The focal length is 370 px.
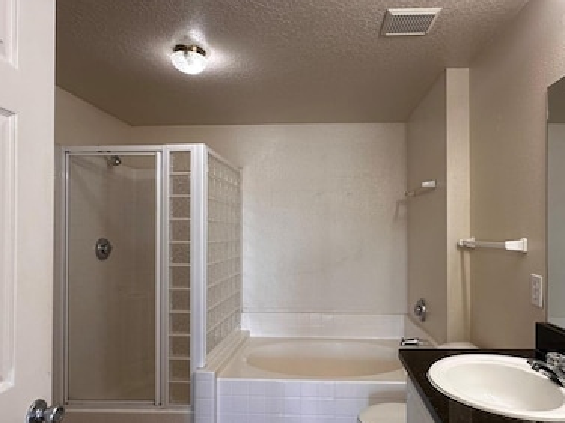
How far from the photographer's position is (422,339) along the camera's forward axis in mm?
2525

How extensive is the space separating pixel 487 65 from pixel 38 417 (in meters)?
2.25

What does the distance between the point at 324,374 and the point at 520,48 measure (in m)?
2.50

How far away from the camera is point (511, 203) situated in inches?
62.2

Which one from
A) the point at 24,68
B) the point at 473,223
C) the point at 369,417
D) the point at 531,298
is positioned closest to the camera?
the point at 24,68

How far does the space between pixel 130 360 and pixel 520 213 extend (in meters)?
2.52

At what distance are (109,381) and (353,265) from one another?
2.03 m

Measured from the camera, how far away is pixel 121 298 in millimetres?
2646

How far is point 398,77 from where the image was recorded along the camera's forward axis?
2.28 metres

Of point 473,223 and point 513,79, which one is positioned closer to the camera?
point 513,79

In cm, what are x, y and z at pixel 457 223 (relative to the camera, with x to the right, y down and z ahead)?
(103, 8, 206)

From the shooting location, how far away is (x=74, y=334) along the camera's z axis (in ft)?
8.38

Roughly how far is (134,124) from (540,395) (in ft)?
11.3

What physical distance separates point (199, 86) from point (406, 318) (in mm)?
2433

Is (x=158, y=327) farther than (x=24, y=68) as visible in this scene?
Yes

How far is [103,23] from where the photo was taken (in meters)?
1.82

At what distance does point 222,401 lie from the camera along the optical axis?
7.33ft

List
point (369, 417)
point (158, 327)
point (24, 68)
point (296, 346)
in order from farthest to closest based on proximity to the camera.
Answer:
point (296, 346) > point (158, 327) > point (369, 417) > point (24, 68)

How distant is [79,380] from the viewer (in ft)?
8.22

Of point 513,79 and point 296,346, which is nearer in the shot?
point 513,79

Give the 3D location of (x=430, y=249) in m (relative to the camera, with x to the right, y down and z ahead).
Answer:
(1.04, 0.27, 2.45)

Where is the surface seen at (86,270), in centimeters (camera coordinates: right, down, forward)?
(-133, 42, 264)

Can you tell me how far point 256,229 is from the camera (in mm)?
3337
